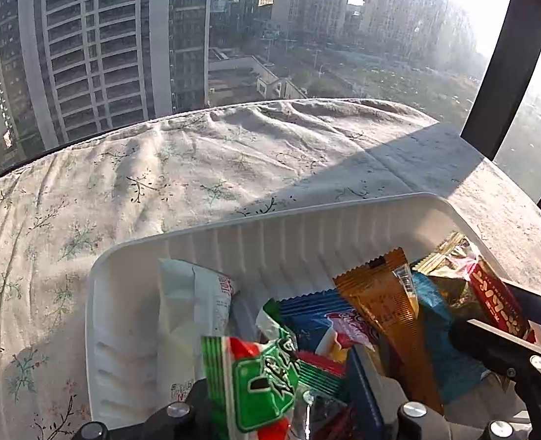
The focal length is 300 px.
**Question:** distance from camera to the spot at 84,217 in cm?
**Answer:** Roughly 23.3 centimetres.

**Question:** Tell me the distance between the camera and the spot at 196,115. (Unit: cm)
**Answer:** I'd say 38.6 centimetres.

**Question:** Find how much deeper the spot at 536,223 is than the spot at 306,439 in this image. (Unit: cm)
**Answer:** Approximately 20.4 centimetres.

